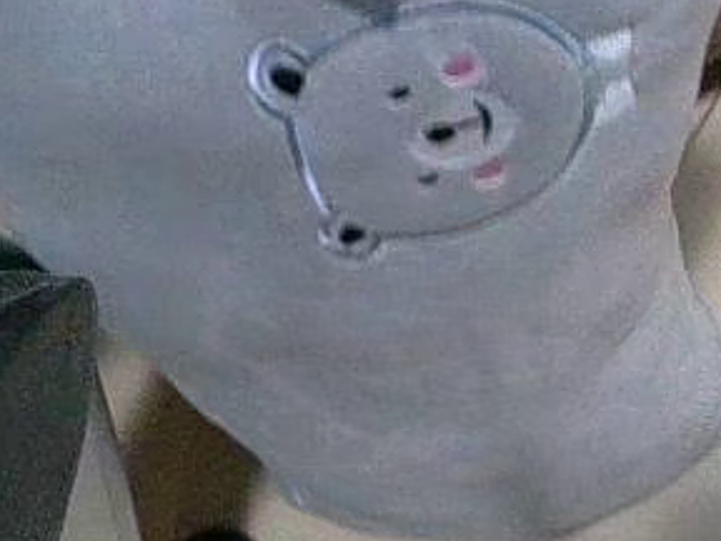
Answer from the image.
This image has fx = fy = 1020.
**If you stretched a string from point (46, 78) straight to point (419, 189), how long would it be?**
10.0 cm

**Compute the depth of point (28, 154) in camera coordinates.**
28.3 cm

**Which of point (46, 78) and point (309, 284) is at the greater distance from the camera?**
Point (309, 284)

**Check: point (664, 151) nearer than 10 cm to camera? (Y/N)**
N

